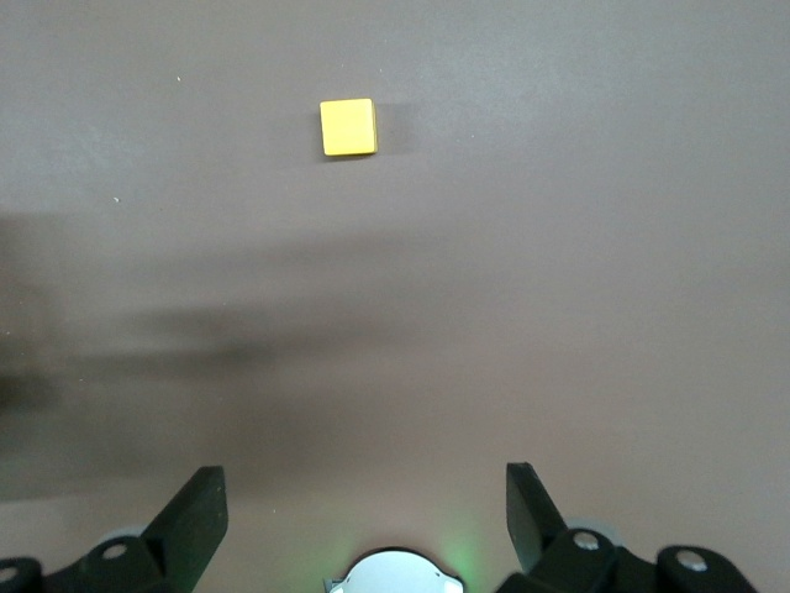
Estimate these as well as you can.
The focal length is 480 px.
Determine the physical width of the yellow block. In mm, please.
55 millimeters
